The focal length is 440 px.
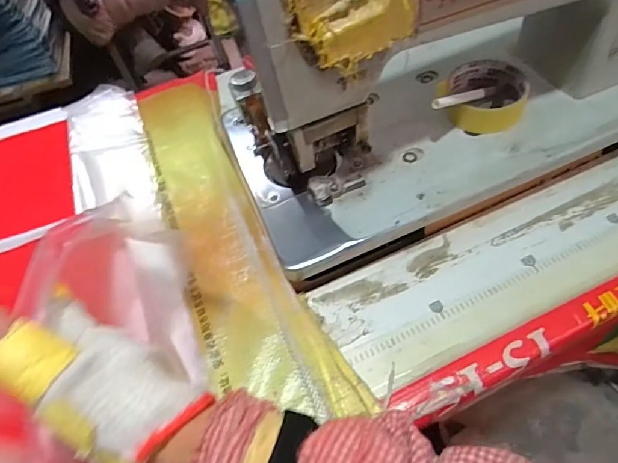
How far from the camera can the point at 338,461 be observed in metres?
0.218

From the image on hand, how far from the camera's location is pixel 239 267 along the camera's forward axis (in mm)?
404

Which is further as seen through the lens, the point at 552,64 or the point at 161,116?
the point at 161,116

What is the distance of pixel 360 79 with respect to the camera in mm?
329

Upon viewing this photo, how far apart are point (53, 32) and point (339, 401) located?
5.340 feet

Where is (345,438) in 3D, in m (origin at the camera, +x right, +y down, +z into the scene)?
(0.019, 0.107, 0.224)

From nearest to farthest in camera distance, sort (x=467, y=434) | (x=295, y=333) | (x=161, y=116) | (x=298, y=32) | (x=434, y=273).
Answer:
(x=298, y=32), (x=295, y=333), (x=434, y=273), (x=161, y=116), (x=467, y=434)

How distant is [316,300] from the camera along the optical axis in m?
0.407

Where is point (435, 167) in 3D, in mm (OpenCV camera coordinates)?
(123, -62, 412)

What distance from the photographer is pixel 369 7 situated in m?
0.278

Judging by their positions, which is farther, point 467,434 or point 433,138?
point 467,434

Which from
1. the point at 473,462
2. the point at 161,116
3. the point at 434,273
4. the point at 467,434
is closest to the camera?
the point at 473,462

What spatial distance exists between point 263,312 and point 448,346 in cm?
16.0

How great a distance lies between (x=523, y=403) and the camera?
1057 mm

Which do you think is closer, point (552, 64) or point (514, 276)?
point (514, 276)

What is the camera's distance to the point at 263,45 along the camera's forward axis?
28.4 centimetres

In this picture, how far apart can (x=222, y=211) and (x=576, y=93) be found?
381 mm

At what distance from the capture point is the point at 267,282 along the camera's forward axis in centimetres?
39.3

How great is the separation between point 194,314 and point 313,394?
0.126 meters

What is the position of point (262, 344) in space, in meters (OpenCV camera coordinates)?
(-0.037, 0.094, 0.364)

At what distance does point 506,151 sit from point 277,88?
0.235 meters

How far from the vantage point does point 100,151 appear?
0.512 metres
